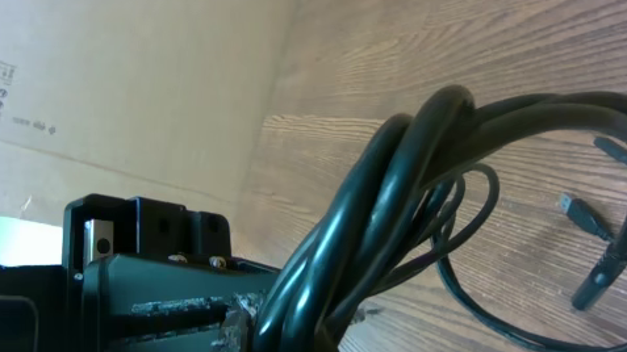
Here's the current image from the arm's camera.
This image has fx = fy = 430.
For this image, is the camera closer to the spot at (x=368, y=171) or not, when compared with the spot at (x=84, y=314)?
yes
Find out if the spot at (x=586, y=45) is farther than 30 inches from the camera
no
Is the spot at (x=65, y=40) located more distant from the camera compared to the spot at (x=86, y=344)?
yes
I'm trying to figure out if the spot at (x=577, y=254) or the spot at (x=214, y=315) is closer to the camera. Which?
the spot at (x=214, y=315)
